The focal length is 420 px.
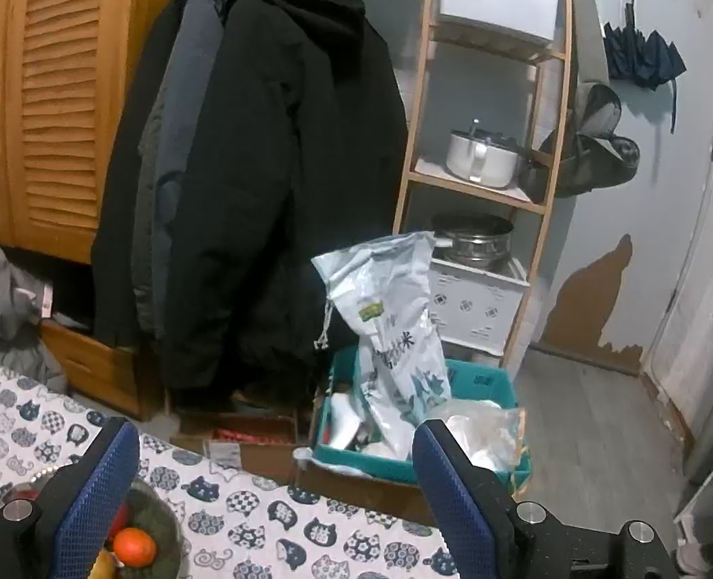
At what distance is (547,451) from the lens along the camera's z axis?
3.895 feet

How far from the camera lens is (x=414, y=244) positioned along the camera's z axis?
69.4 cm

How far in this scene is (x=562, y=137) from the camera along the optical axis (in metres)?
0.717

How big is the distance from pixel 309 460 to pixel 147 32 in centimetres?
80.9

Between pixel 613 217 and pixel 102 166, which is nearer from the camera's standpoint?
pixel 102 166

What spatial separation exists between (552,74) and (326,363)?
2.906ft

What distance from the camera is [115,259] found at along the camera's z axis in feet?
2.207

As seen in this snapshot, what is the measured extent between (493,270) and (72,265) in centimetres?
106.9

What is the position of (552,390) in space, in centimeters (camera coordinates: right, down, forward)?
(76.8, 36.9, 148.3)

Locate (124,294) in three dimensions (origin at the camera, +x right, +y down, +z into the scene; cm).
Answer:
(-41.8, 0.5, 69.2)

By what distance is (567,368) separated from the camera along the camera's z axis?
1.642 m

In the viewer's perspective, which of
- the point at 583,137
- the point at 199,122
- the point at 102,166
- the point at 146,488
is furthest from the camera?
the point at 583,137

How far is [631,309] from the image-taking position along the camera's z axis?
1.584 m

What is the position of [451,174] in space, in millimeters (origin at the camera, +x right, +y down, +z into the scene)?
(201, -235, 839)

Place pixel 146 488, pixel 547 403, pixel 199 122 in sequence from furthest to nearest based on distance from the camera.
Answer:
pixel 547 403 → pixel 199 122 → pixel 146 488

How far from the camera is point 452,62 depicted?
0.951m

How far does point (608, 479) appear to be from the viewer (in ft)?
3.578

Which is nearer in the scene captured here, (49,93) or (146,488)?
(146,488)

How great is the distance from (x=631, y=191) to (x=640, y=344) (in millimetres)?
694

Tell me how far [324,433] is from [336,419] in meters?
0.041

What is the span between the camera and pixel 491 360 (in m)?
0.871

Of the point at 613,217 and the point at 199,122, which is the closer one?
the point at 199,122

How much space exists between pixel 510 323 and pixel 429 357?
200mm
